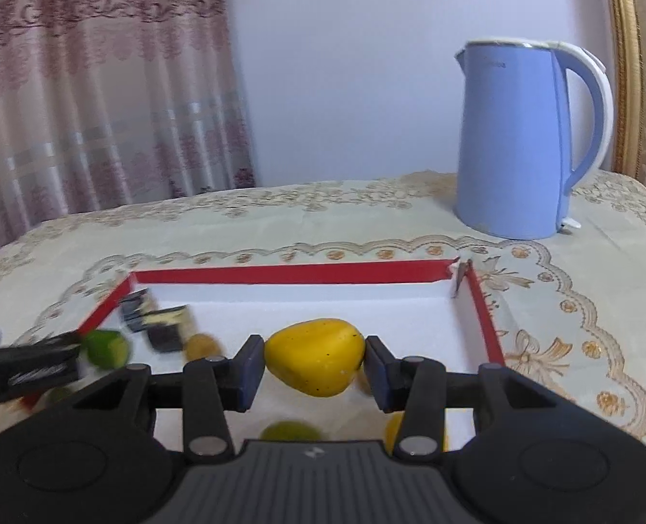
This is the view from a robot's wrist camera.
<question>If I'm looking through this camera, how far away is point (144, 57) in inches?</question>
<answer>about 35.1in</answer>
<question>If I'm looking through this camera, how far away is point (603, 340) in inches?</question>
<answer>about 8.6in</answer>
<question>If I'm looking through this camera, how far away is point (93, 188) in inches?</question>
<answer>about 36.0in</answer>
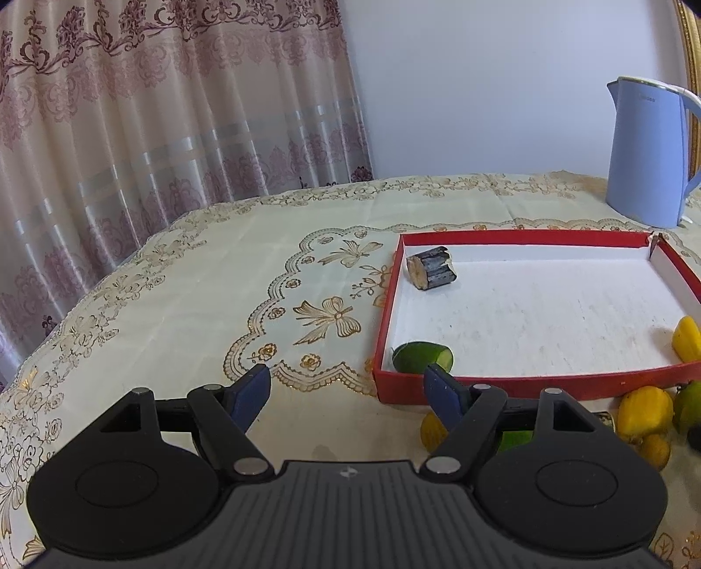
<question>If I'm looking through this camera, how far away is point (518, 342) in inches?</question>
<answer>about 8.9in</answer>
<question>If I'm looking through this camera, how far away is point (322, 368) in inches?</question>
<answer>about 9.6in</answer>
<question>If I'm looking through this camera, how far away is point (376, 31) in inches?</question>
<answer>about 37.6in</answer>
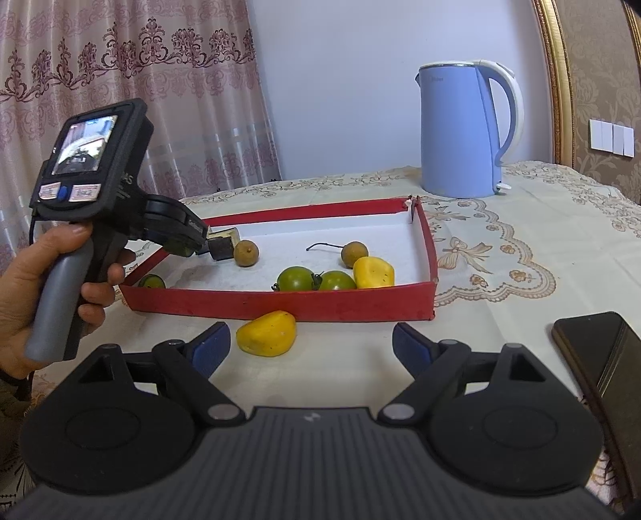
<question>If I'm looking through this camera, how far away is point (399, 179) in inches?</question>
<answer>about 22.8in</answer>
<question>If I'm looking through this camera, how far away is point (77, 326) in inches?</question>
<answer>about 6.2in</answer>
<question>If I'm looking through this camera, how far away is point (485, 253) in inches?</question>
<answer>about 11.0in</answer>
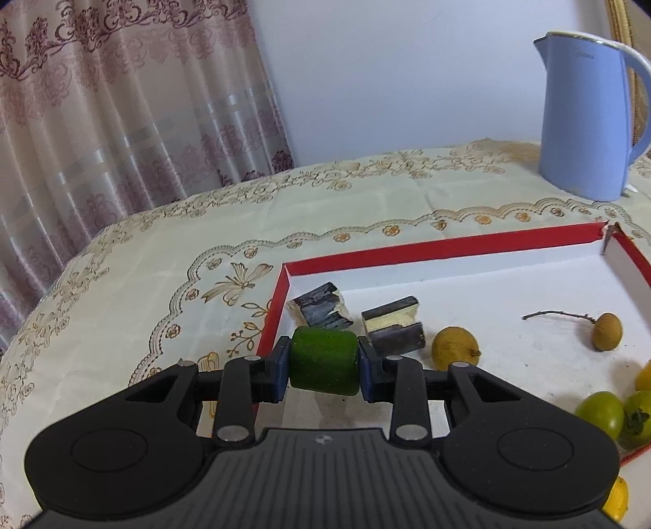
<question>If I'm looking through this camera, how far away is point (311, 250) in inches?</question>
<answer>about 12.4in</answer>
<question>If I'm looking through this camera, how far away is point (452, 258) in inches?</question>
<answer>about 9.0in</answer>
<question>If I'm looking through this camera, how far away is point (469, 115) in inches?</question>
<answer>about 35.2in</answer>
